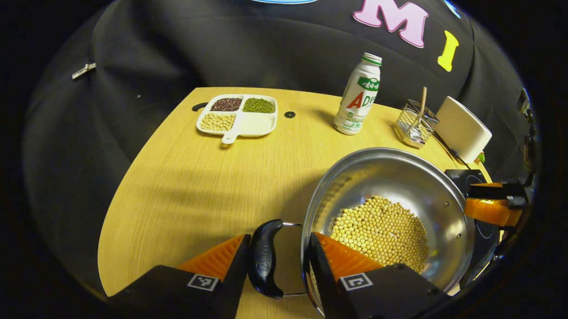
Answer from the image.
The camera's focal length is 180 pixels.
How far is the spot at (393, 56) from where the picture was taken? Roughly 44.7 cm
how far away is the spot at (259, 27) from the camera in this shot Roughly 36.3 cm
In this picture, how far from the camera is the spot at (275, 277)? Roughly 14.9 cm
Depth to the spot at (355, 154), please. Roughly 19.3 cm
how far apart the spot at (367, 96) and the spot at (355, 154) Roughly 17.4 cm
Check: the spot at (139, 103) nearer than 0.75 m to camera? Yes
